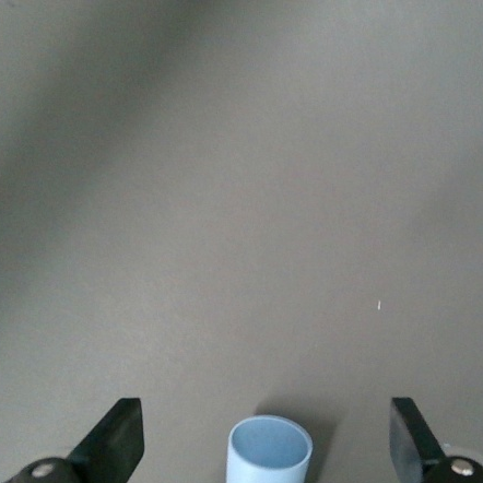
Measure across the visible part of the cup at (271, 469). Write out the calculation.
Actual span ≈ 7.3 cm
Edges: (226, 469), (307, 469)
Span in pixels = 307 − 226 = 81 px
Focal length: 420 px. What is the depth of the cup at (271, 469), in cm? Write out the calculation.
Depth = focal length × actual span ÷ span in pixels = 420 × 7.3 ÷ 81 = 37.9 cm
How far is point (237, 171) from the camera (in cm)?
41.1
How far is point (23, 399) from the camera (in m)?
0.47
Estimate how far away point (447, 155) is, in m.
0.39
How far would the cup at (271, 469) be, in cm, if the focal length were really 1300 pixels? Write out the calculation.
Depth = focal length × actual span ÷ span in pixels = 1300 × 7.3 ÷ 81 = 117.2 cm
